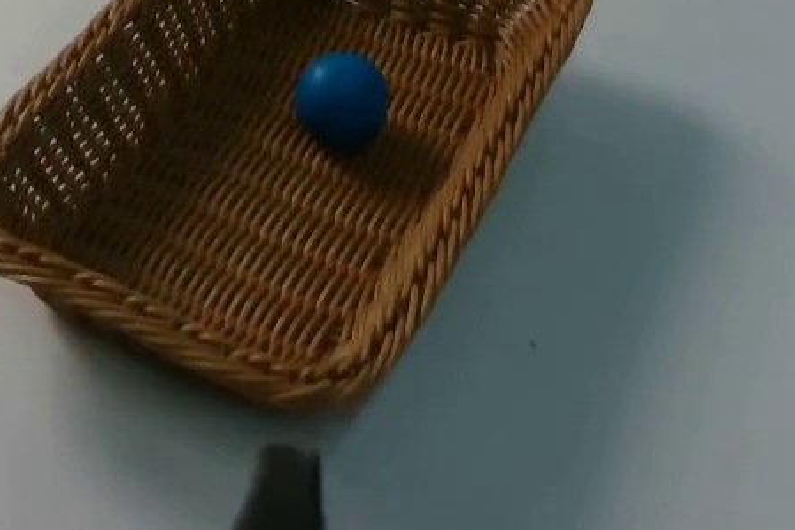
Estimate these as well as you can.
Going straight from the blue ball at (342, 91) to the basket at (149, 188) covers 4 inches.
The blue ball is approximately 2 inches in width.
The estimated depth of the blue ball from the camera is 20 inches.
